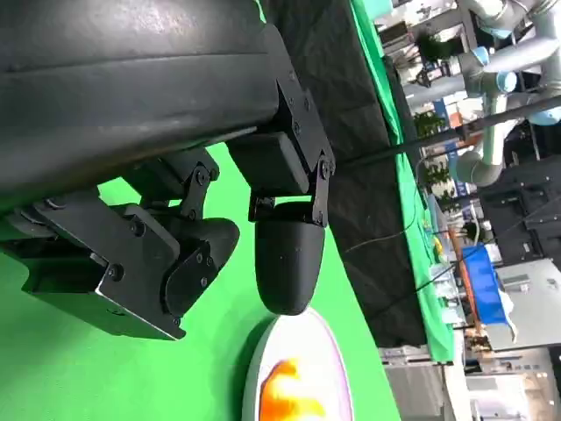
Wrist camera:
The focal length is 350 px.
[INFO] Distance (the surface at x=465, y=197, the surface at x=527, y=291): 1.12 m.
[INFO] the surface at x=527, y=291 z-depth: 1.46 m.
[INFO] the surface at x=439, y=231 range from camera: 1.36 m.
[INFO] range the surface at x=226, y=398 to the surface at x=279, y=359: 0.08 m.
